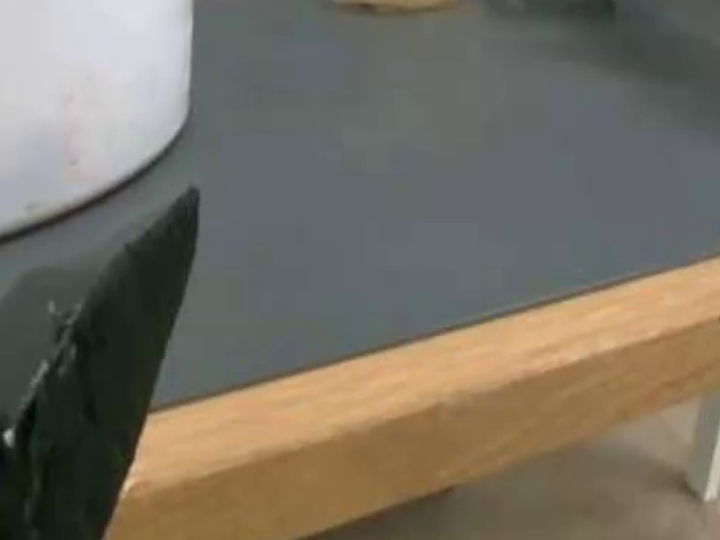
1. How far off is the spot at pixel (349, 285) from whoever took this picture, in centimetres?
22.2cm
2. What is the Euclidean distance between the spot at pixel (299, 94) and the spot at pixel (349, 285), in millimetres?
153mm
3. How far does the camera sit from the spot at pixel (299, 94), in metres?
0.355m
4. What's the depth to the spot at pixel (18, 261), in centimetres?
24.2cm
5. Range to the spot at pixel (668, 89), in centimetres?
33.9cm
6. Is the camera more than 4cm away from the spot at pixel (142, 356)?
yes
